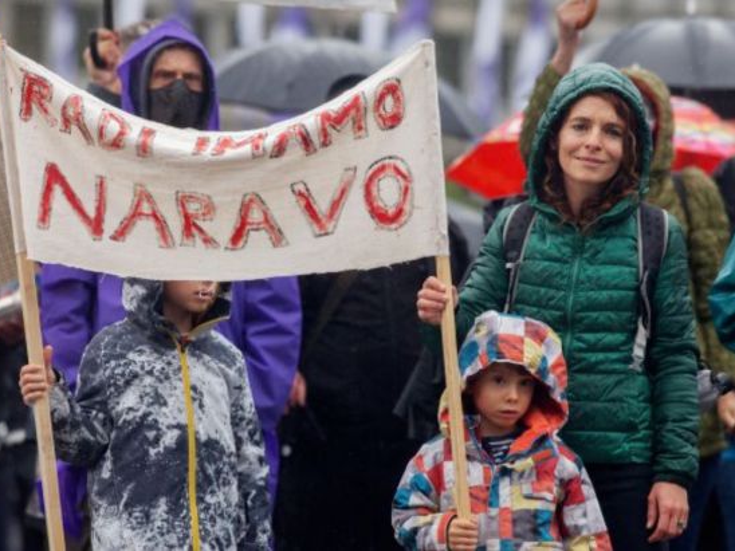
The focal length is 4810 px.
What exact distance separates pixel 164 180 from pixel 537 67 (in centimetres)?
4585

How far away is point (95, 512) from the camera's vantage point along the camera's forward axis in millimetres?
14626

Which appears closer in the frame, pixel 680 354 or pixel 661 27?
pixel 680 354

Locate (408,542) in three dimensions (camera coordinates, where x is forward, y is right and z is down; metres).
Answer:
(14.35, 0.12, 0.80)

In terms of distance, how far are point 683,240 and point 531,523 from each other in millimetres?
1244

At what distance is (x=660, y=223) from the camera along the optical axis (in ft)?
48.6

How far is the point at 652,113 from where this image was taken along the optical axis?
57.6 ft

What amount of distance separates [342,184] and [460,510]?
3.58ft

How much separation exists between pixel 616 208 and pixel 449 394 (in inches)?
48.9

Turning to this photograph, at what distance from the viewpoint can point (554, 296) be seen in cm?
1461

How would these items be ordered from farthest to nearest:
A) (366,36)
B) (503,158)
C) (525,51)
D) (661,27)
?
(525,51) > (366,36) > (661,27) > (503,158)

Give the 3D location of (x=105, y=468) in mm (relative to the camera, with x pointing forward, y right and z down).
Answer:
(14633, -798, 588)

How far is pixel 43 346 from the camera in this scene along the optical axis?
15391mm

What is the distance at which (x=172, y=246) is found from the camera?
1424 centimetres

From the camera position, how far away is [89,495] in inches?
589

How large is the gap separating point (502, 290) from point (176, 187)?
1.21 meters

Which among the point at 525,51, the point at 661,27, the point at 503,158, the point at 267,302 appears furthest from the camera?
the point at 525,51

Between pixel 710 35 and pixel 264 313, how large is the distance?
1121cm

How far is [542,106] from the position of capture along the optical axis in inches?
663

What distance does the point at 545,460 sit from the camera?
14.3m

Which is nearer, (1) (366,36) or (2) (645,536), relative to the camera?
(2) (645,536)

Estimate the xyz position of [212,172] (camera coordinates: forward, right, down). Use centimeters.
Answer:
(1428, -46, -31)
